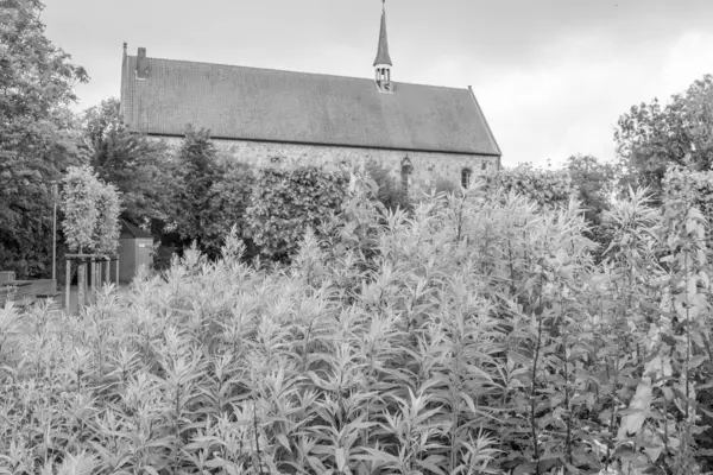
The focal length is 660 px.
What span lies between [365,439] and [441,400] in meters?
0.33

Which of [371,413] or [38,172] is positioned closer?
[371,413]

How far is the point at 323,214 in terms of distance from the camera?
42.8 ft

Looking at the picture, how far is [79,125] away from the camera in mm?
28078

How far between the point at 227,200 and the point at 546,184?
22525mm

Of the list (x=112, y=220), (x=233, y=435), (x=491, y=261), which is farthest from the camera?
(x=112, y=220)

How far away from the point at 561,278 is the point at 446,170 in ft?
154

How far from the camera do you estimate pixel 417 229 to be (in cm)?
356

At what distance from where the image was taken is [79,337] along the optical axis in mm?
2855

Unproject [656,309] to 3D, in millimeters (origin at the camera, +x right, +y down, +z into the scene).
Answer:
(1100, 263, 2420)

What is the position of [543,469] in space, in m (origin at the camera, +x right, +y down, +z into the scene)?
(0.69, 0.86, 2.44)

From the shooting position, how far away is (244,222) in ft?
105

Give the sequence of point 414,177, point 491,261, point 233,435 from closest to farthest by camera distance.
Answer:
point 233,435, point 491,261, point 414,177

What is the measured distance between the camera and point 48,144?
21.0 meters

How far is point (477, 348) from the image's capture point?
2408mm

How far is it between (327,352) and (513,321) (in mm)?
763

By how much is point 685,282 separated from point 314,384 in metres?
1.32

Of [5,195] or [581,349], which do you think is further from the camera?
[5,195]

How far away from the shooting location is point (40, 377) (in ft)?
7.86

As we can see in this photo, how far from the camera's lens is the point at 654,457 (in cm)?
202

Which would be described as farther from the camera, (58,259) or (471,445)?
(58,259)

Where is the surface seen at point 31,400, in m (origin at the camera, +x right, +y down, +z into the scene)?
(-1.09, 0.55, 2.22)

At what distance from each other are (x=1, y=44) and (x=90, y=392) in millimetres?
21405
